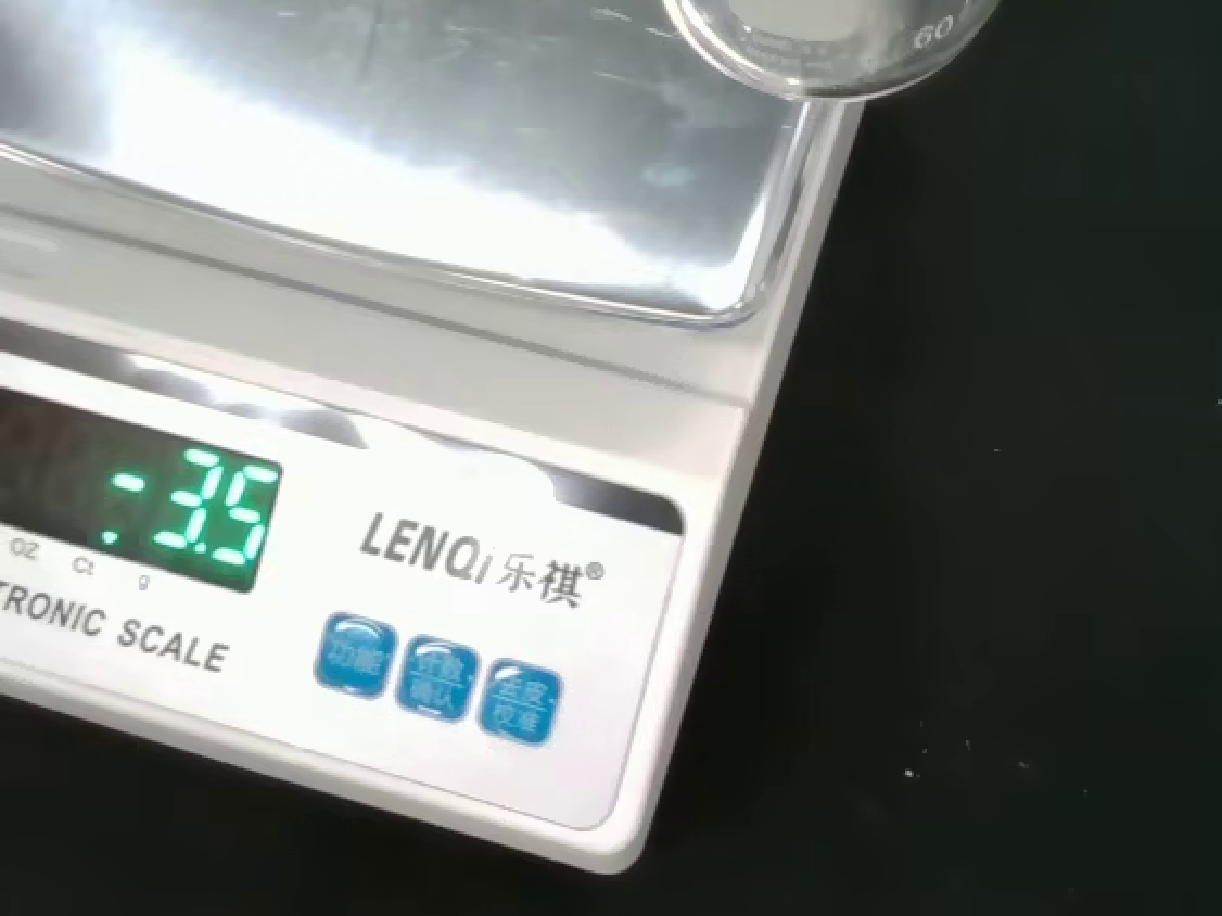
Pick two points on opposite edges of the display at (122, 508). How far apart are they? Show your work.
Physical size ≈ 2.5 cm
Edges: (110, 553), (145, 427)
Apparent size = √((145 − 110)² + (553 − 427)²) = 131 px
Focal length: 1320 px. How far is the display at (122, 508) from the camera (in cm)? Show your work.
Depth = focal length × physical size ÷ apparent size = 1320 × 2.5 ÷ 131 = 25.2 cm
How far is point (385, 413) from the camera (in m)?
0.252
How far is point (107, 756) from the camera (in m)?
0.277
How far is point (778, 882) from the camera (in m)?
0.271
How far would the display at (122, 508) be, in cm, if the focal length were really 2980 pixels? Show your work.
Depth = focal length × physical size ÷ apparent size = 2980 × 2.5 ÷ 131 = 56.9 cm
